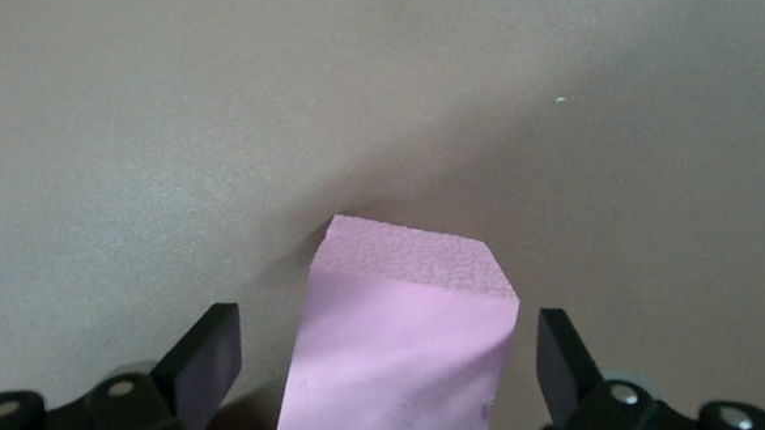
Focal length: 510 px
### How far are the pincers' tips from the pale pink block at (398, 340)?
2.9 centimeters.

